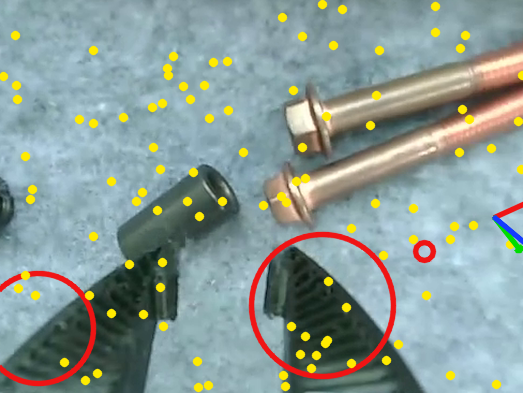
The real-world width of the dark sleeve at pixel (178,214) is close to 0.6 inches.
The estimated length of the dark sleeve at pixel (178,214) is 1.5 inches.
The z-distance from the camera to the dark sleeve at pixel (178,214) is 5.4 inches.
